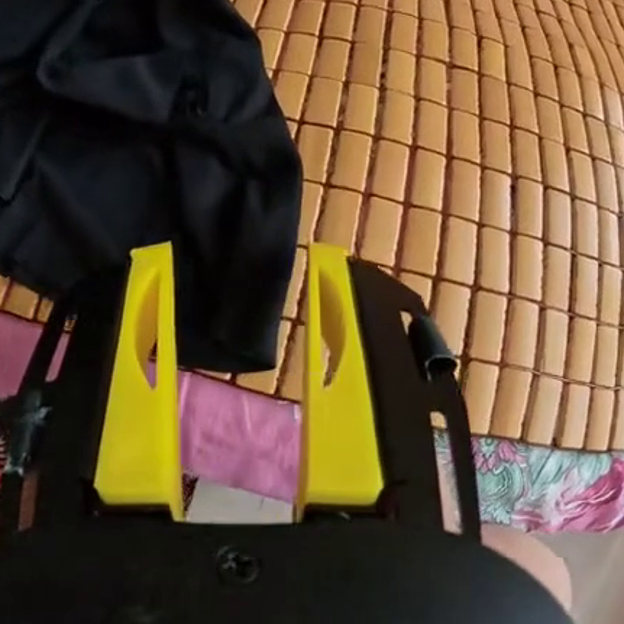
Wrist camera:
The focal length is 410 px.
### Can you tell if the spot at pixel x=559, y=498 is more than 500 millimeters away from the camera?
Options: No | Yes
No

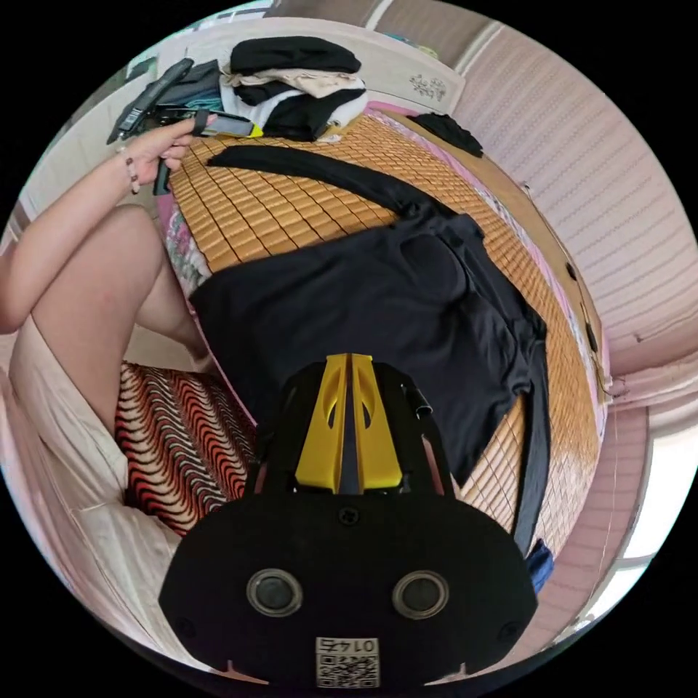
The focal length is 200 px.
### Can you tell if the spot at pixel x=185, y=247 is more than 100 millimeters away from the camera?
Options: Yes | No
Yes

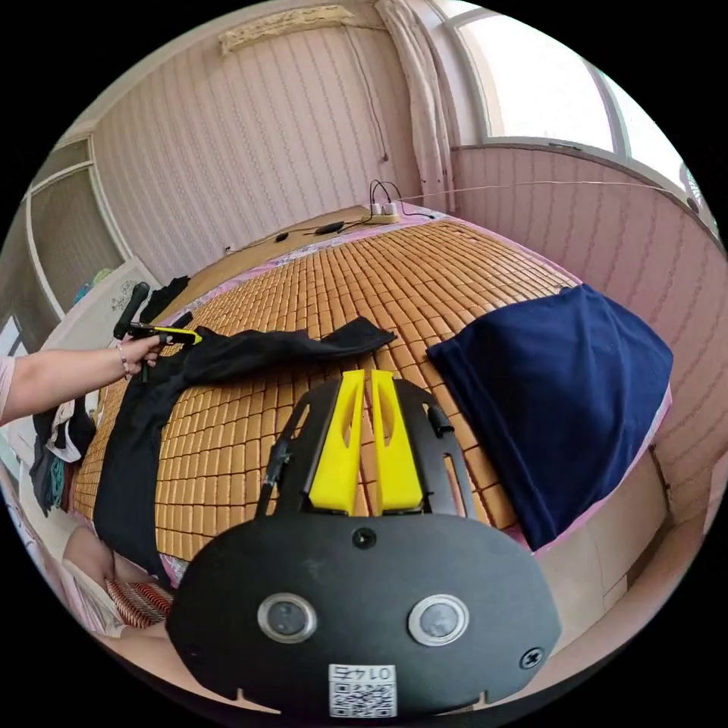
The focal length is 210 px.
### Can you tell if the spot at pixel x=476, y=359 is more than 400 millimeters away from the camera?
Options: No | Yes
No

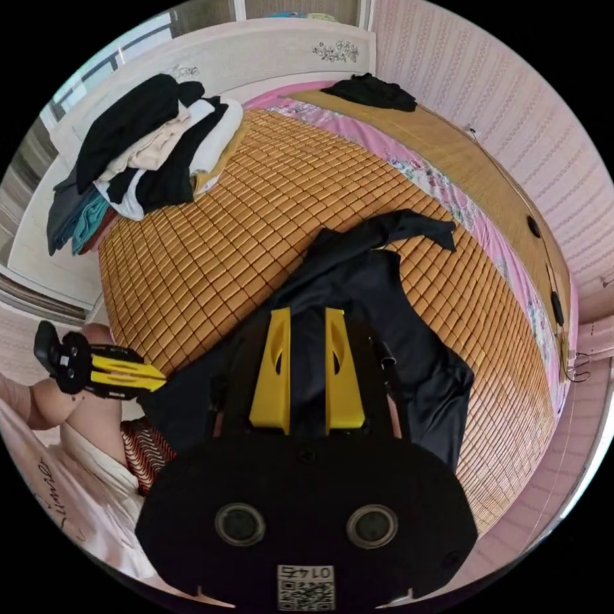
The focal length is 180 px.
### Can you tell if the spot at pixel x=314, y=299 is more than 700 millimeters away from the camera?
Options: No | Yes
No

